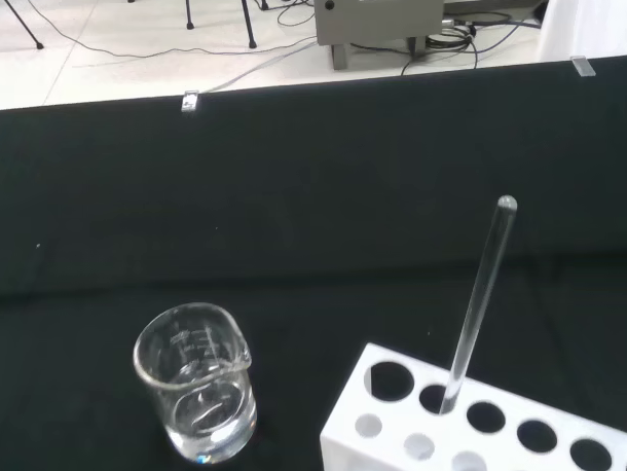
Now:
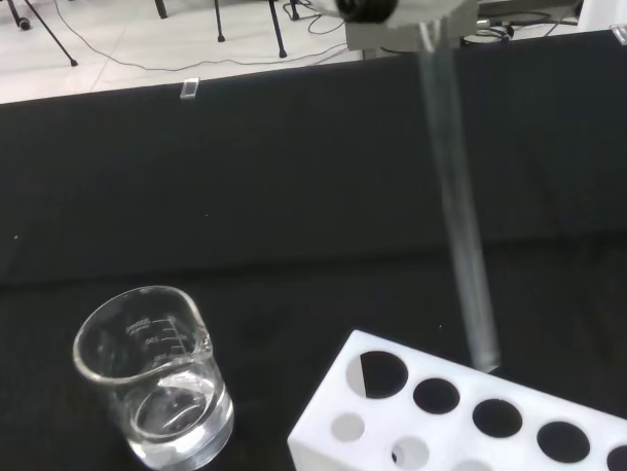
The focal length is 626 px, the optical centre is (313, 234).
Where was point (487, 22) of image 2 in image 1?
[451, 21]
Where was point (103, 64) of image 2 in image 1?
[70, 48]
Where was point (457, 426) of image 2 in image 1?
[455, 424]
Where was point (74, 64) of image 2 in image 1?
[40, 47]
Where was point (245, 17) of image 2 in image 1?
[214, 5]
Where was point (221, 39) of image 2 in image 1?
[190, 26]
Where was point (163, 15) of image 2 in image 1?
out of view
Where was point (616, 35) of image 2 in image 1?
[575, 66]
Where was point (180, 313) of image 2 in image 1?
[218, 326]
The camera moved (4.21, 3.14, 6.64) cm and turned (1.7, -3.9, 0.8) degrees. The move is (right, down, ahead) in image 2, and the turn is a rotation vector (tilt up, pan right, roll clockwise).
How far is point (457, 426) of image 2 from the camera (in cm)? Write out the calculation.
In image 1: (455, 424)
Lens distortion: small
Corrected for the turn = (455, 424) rotated by (-1.7, 3.9, -0.8) degrees = (505, 446)
Parallax in x = 505 - 457 = 48 px
Pixels from centre = 505 - 313 = 192 px
Depth = (focal length * move right - pixels from centre * move ahead) / parallax = (626 * 4.21 - 192 * 6.64) / 48 = (2635.46 - 1274.88) / 48 = 1360.58 / 48 = 28.3 cm
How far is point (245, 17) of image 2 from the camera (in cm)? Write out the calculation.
In image 1: (214, 5)
Lens distortion: small
Corrected for the turn = (214, 5) rotated by (-1.7, 3.9, -0.8) degrees = (255, 29)
Parallax in y = 29 - 17 = 12 px
Pixels from centre = 29 - 234 = -205 px
Depth = (focal length * move down - pixels from centre * move ahead) / parallax = (626 * 3.14 - (-205) * 6.64) / 12 = (1965.64 - (-1361.2)) / 12 = 3326.84 / 12 = 277.2 cm
